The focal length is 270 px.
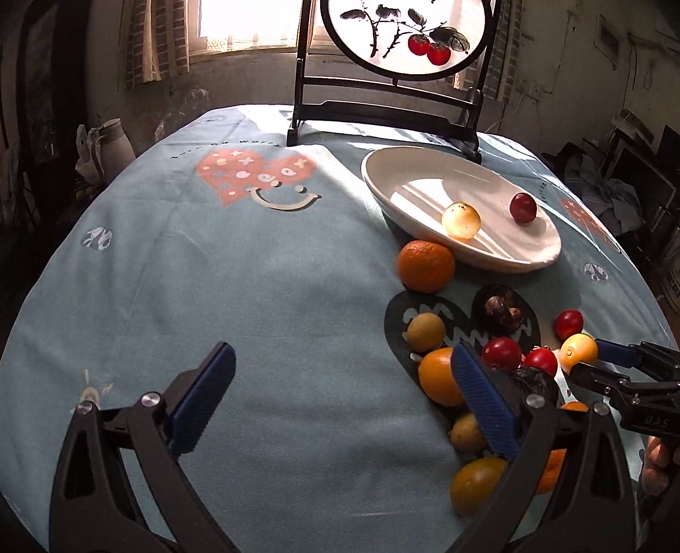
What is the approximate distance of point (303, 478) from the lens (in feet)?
0.378

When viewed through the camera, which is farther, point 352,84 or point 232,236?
point 352,84

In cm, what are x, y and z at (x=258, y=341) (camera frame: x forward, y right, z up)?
(16.9, -5.4, -4.3)

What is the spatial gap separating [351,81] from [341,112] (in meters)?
0.064

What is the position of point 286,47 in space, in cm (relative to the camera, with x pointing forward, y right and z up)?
(74.0, -20.7, 85.9)

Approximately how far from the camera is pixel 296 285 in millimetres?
203

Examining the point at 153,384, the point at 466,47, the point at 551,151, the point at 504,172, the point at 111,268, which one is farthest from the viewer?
the point at 551,151

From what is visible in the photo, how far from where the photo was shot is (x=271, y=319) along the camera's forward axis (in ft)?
0.594

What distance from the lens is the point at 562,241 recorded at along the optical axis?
28.8cm

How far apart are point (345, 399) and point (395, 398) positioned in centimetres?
3.1

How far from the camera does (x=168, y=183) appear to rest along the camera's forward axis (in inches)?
10.49

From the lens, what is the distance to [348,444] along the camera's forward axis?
131 millimetres

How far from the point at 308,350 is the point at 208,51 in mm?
1179

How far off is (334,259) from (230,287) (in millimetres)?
88

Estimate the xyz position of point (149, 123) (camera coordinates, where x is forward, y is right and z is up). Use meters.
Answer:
(0.865, -0.876, 0.688)

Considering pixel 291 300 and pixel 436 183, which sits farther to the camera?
pixel 436 183

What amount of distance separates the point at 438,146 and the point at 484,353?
1.454ft

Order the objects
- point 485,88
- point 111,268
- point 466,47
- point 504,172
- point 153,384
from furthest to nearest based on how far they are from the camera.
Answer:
point 485,88 → point 504,172 → point 466,47 → point 111,268 → point 153,384

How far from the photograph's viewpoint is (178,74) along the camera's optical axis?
2.255ft

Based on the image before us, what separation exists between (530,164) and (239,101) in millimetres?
1051

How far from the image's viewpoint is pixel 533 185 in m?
0.406

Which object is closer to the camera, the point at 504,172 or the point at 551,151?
the point at 504,172

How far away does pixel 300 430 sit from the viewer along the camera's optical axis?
0.134m
